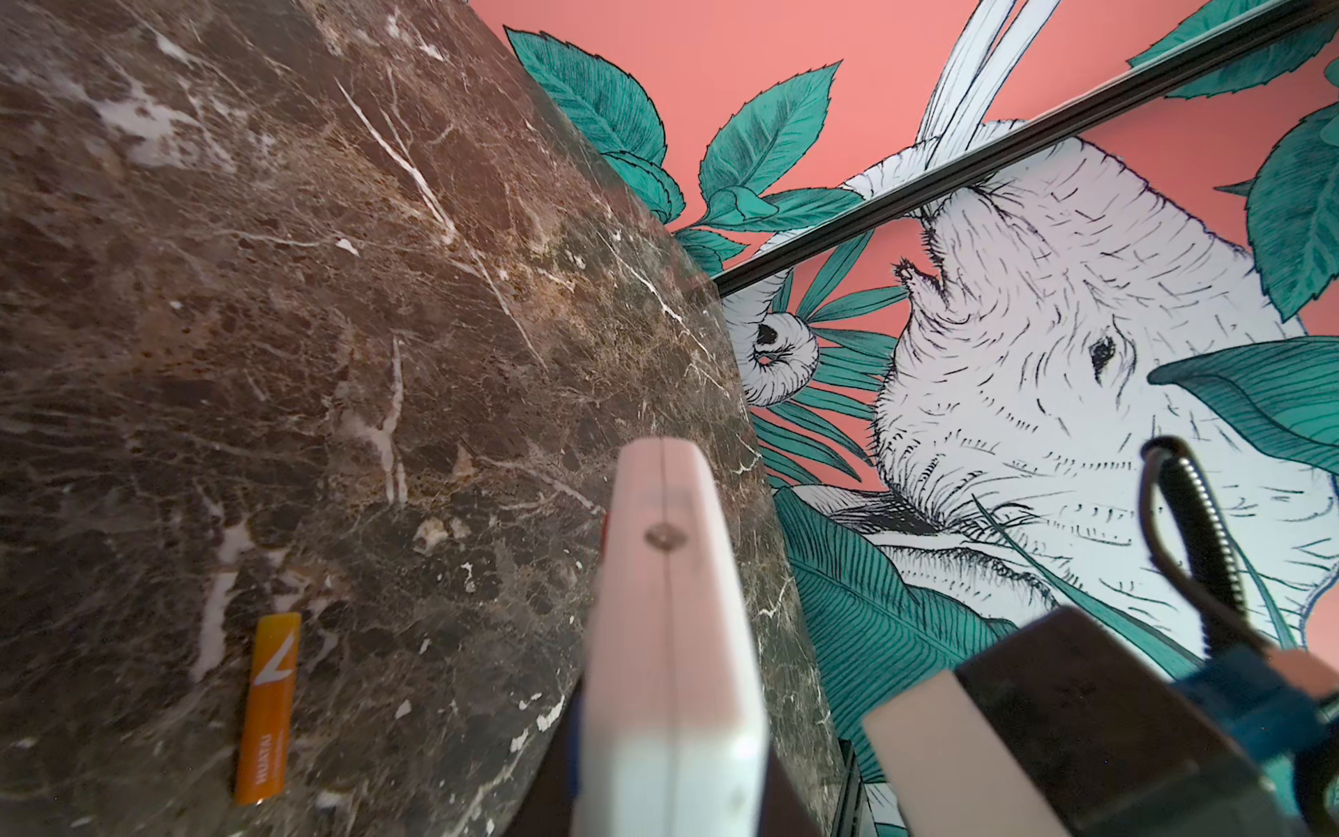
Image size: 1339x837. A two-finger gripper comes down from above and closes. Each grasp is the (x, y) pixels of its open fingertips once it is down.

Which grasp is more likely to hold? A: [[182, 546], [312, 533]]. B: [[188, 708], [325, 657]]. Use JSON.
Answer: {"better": "B", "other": "misses"}

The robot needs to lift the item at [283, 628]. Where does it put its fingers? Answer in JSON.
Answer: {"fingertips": [[188, 720], [323, 688]]}

